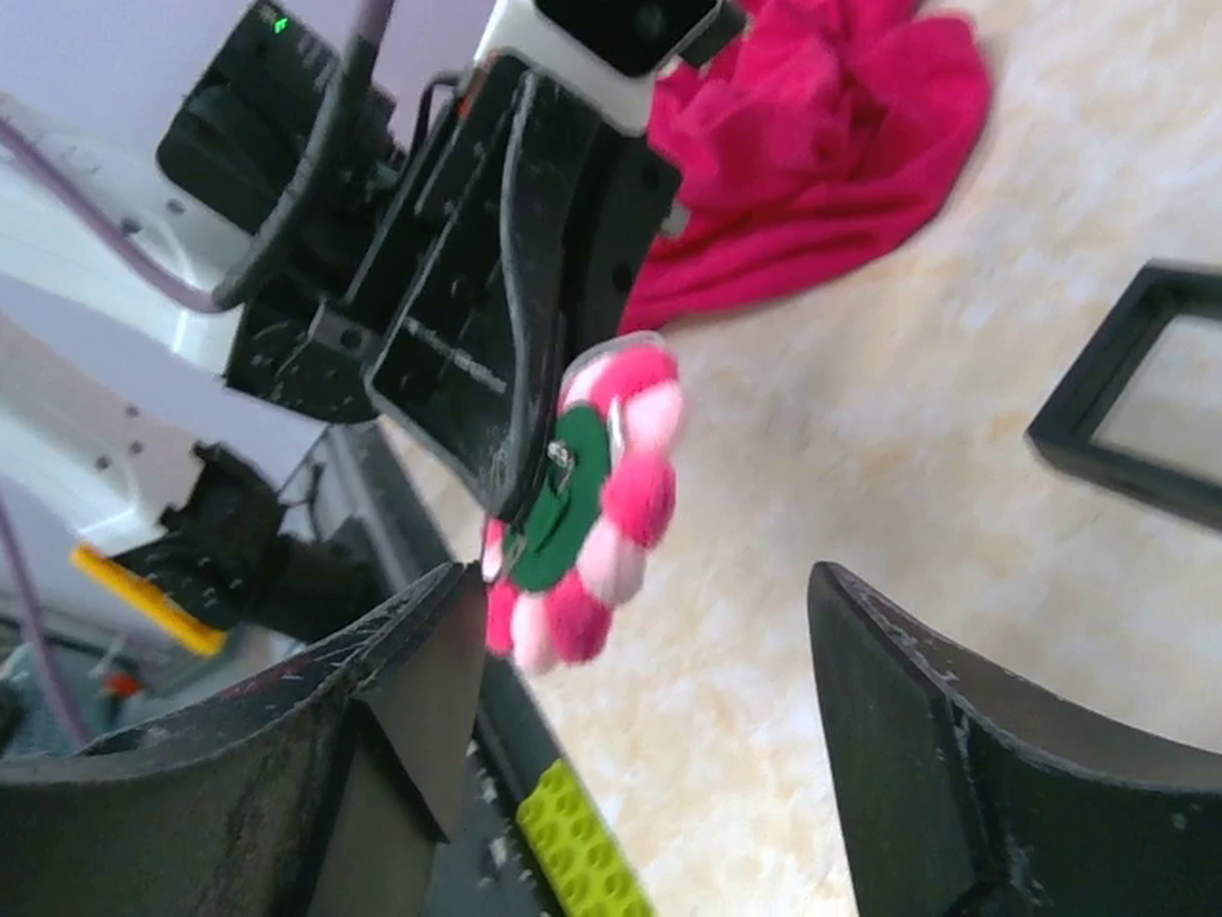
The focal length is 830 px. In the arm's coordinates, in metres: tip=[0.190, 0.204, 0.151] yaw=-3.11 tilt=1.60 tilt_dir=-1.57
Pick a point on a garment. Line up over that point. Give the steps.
Garment: at (816, 134)
Spot straight below the gripper: (641, 578)
Error right in the picture: about 0.026 m
Error up in the picture: about 0.260 m
Picture right, in the arm's axes = (cos(yaw), sin(yaw)) = (cos(-3.11), sin(-3.11)) = (-1.000, -0.032)
Picture up, in the arm's axes = (-sin(yaw), cos(yaw)) = (0.032, -1.000)
Move = error right * picture right + error up * picture up = 0.026 * (-1.000, -0.032) + 0.260 * (0.032, -1.000) = (-0.018, -0.261) m
New position = tip + move = (0.190, 0.204) + (-0.018, -0.261) = (0.172, -0.057) m
Distance to move = sqrt((-0.018)^2 + (-0.261)^2) = 0.262 m
Lined up before moving (within 0.02 m)? 0.262 >= 0.02, so no
